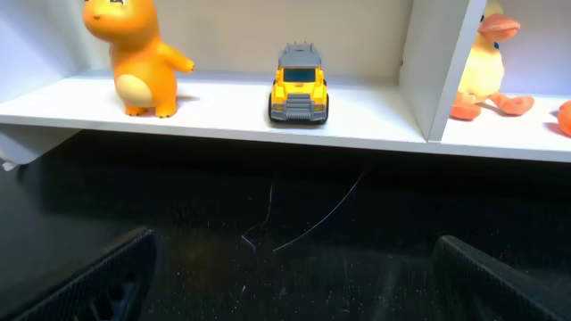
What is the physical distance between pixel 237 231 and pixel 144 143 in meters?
0.259

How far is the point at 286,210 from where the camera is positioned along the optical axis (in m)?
0.332

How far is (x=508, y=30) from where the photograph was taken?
29.1 cm

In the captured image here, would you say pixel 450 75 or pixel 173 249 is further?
pixel 173 249

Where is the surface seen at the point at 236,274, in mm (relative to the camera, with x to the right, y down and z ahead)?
(-38, 103, 263)

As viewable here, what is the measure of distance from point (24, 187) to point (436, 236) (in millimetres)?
508

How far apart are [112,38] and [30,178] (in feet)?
0.867

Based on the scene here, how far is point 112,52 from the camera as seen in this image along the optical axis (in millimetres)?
290

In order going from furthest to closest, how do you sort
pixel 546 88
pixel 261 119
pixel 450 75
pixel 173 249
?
pixel 546 88 > pixel 261 119 > pixel 173 249 > pixel 450 75

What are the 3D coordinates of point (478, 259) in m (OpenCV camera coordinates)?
(0.055, 0.027, 0.079)

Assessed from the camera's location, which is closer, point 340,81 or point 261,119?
point 261,119

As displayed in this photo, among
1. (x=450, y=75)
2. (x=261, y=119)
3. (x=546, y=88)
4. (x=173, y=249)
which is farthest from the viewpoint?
(x=546, y=88)

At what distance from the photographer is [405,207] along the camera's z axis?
332 mm

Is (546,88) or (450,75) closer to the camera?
(450,75)

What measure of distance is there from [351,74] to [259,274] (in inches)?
12.98

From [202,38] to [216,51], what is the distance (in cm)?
2.8

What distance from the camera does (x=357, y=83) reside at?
421 millimetres

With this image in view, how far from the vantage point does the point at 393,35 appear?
40.6cm

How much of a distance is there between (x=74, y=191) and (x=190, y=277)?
0.222 meters

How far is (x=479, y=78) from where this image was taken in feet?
1.046

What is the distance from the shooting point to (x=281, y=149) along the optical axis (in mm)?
441

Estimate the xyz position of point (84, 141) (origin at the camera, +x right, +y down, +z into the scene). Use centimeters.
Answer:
(-32.5, -3.3, 47.9)

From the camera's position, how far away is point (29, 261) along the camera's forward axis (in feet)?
0.918
